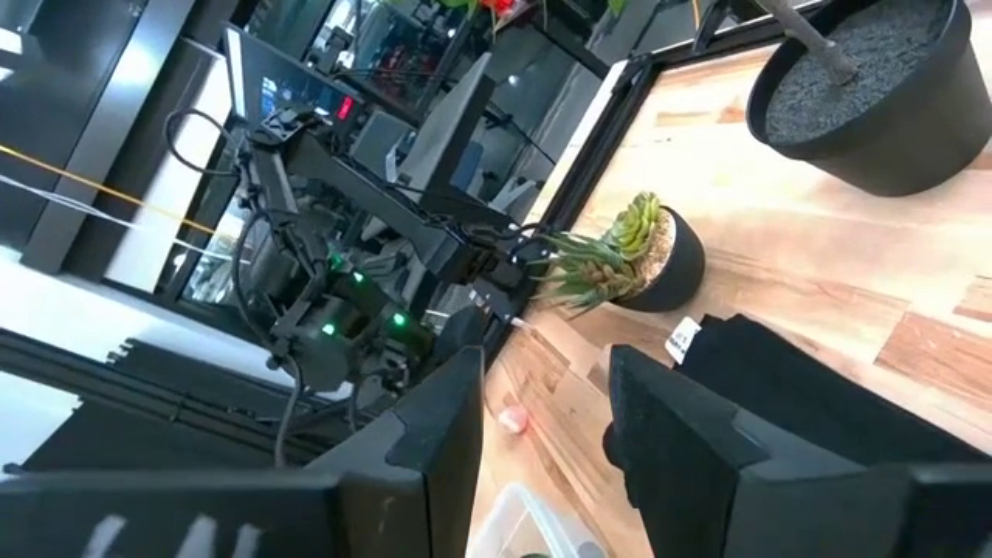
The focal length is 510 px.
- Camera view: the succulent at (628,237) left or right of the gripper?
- Right
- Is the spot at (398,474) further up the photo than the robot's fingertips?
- No
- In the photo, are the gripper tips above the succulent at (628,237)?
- No
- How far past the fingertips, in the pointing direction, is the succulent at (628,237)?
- 348 millimetres
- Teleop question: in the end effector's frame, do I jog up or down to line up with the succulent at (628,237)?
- Down
